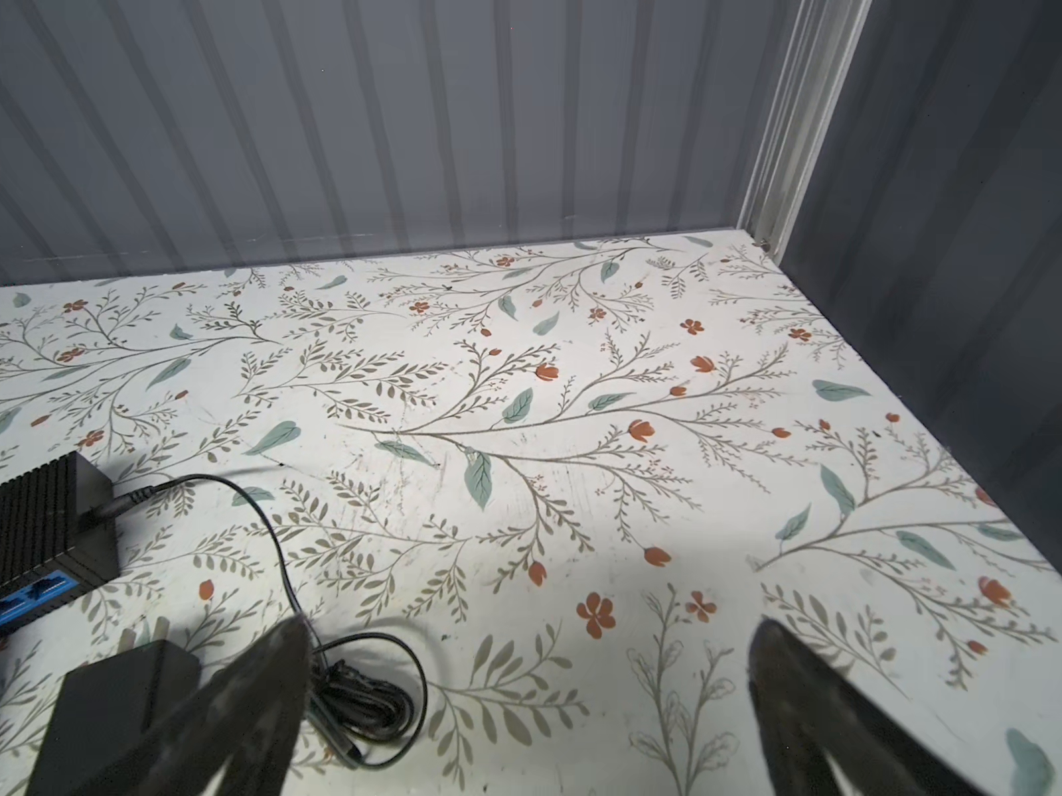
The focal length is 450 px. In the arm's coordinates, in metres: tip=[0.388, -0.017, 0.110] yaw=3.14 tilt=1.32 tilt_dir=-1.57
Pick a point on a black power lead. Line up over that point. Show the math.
Black power lead: pixel (356, 706)
Where the gripper would land: (531, 761)
Error right in the picture ~ -0.066 m
Error up in the picture ~ 0.016 m
Picture right, in the arm's axes = (cos(yaw), sin(yaw)) = (cos(3.14), sin(3.14)) = (-1.000, 0.002)
Picture up, in the arm's axes = (-sin(yaw), cos(yaw)) = (-0.002, -1.000)
Move = error right * picture right + error up * picture up = -0.066 * (-1.000, 0.002) + 0.016 * (-0.002, -1.000) = (0.066, -0.016) m
New position = tip + move = (0.388, -0.017) + (0.066, -0.016) = (0.454, -0.033) m
Length of the move = sqrt(0.066**2 + (-0.016)**2) = 0.068 m
Lined up before moving (within 0.02 m)? 0.068 >= 0.02, so no
